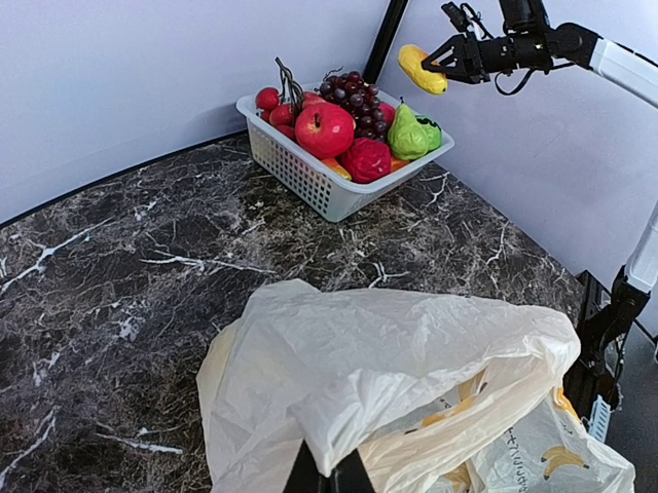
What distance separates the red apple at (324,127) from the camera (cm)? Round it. About 42 centimetres from the camera.
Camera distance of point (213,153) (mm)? Close to 565 millimetres.
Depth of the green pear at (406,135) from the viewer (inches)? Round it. 20 inches or so.
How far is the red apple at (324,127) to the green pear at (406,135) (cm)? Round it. Straight line: 15 centimetres.
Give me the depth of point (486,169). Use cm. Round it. It's roughly 76 centimetres from the lens.
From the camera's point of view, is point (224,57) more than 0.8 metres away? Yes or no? No.
